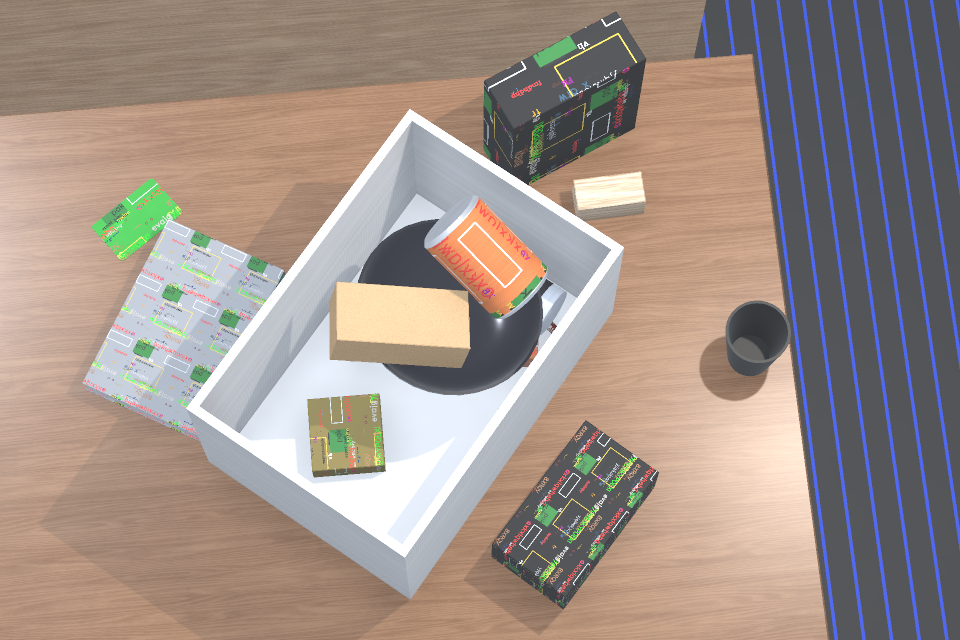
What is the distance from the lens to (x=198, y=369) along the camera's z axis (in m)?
2.654

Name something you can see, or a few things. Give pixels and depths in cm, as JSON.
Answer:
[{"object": "book", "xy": [179, 324], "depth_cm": 266.9}, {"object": "card", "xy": [136, 219], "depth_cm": 273.0}]

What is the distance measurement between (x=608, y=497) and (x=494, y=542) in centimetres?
12.6

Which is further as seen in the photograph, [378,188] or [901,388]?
[901,388]

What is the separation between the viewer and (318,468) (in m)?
2.618

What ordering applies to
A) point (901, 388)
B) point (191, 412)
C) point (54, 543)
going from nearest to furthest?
1. point (191, 412)
2. point (54, 543)
3. point (901, 388)

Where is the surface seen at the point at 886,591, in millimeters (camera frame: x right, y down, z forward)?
(571, 381, 3523)

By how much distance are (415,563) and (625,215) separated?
0.485 meters

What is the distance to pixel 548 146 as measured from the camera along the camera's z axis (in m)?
2.660

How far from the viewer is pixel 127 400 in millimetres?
2644

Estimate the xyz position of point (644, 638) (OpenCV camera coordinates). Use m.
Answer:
(0.171, 0.330, 2.599)

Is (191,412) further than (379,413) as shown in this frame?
No

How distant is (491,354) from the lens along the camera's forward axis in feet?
8.516

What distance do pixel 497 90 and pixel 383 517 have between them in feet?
1.519

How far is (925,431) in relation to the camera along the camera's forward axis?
3590 mm

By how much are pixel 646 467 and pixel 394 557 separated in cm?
30.3

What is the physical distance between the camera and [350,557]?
2.615 metres

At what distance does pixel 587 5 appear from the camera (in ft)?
10.547
